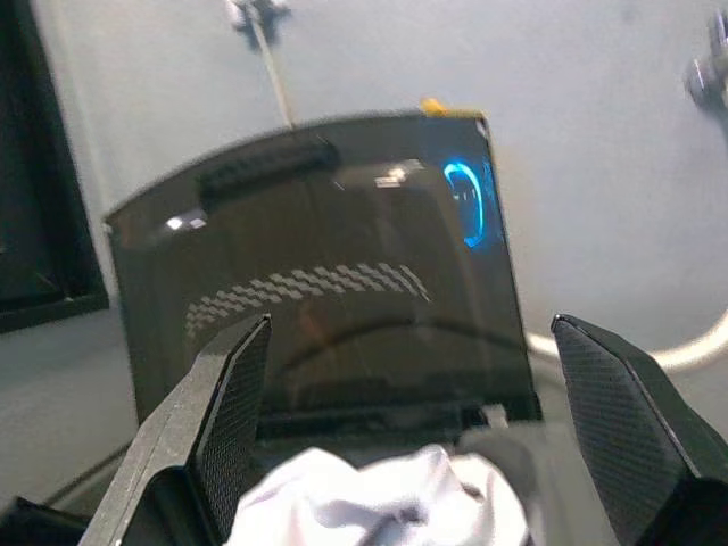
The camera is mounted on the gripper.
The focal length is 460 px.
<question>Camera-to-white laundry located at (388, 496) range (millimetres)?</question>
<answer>Roughly 314 mm.</answer>
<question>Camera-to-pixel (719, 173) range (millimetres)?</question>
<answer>Roughly 503 mm.</answer>
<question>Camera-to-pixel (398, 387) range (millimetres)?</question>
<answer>Roughly 450 mm.</answer>
